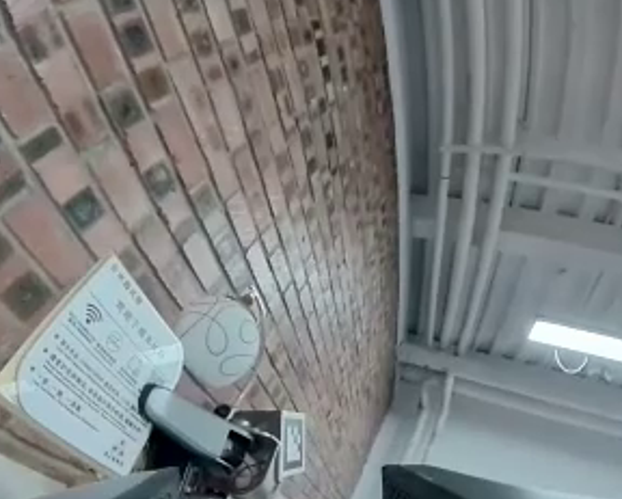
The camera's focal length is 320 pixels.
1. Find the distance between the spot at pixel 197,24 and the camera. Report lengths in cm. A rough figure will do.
47
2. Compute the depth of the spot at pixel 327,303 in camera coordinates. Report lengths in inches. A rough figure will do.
43
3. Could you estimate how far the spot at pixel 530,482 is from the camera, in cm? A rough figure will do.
212
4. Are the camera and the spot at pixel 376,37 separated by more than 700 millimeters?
yes
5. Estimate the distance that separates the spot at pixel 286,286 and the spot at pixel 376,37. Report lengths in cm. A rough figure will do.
103
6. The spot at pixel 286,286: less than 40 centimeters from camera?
no
